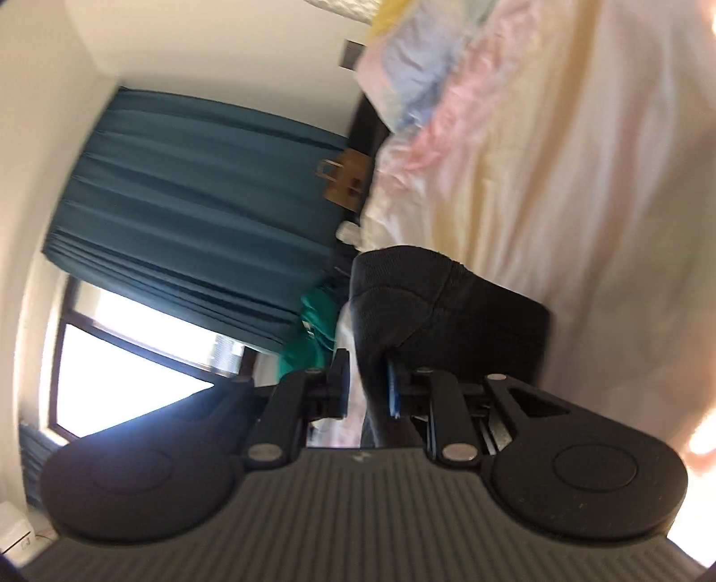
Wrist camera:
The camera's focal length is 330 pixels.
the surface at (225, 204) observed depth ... 170.0 cm.
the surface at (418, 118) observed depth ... 63.0 cm.
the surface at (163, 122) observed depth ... 165.0 cm.
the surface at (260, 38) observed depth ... 117.5 cm.
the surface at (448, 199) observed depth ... 42.0 cm.
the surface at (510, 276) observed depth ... 25.9 cm.
